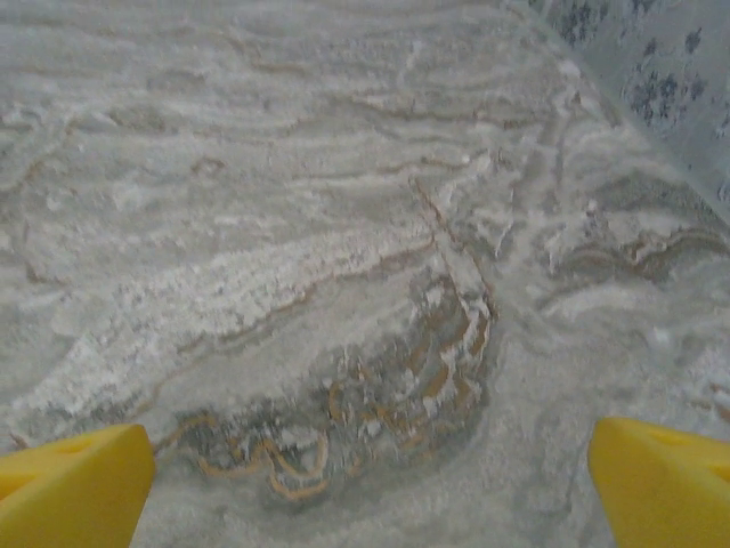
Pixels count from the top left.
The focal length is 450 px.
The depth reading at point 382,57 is 28 cm.
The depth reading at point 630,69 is 34 cm.
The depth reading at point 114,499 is 8 cm.
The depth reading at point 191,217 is 19 cm.
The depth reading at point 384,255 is 18 cm.
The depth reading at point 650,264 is 19 cm.
